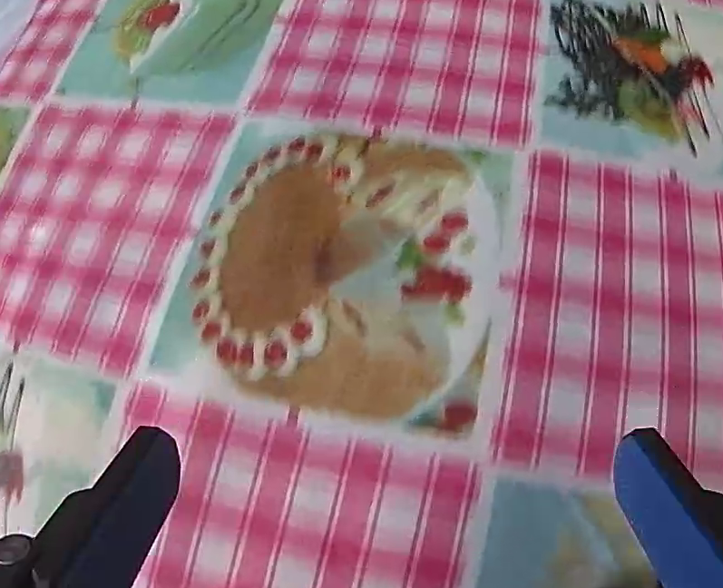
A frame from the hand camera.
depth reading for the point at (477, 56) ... 0.226 metres.
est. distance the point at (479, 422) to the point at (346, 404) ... 0.041 metres.
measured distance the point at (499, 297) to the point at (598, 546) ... 0.086 metres.
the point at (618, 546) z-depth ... 0.141 metres.
